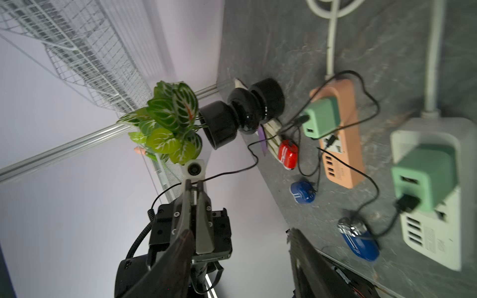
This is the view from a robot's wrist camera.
1. how far r the fingers from the white power strip at x=438, y=233
(in centimeters)
approximately 24.1 cm
2. Looking at the gripper, is the black vase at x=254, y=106 off to its left or its right?
right
3. how far forward along the gripper's axis is the black vase relative to the finger tips
(in centimeters)
approximately 27.9 cm
